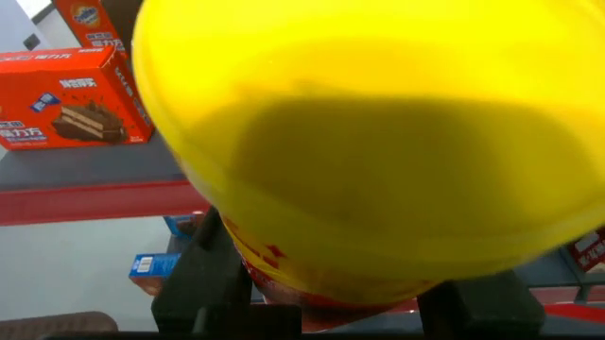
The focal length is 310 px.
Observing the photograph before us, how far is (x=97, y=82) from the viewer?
0.295m

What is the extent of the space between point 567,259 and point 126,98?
2.843 ft

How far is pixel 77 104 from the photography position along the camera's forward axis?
31.0 cm

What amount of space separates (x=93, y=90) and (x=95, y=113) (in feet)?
0.098

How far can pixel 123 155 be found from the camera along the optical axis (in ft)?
1.126

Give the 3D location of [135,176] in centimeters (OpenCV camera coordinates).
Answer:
(-17.1, 0.3, 32.3)

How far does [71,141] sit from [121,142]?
5.3 cm

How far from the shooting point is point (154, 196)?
0.320 metres

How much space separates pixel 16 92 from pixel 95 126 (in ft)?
0.221

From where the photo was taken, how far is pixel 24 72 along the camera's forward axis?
28.2 cm

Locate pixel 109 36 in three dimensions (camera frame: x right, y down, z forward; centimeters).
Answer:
(-27.4, -19.4, 44.5)

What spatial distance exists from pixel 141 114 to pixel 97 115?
40 mm

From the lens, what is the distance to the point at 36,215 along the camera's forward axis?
1.090ft

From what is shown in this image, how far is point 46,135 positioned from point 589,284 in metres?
0.969

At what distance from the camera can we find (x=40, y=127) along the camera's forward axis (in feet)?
1.082

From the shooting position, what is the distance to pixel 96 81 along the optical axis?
29.4 cm

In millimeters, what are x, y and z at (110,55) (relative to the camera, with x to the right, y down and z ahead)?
(-183, -112, 299)

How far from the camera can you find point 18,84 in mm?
290
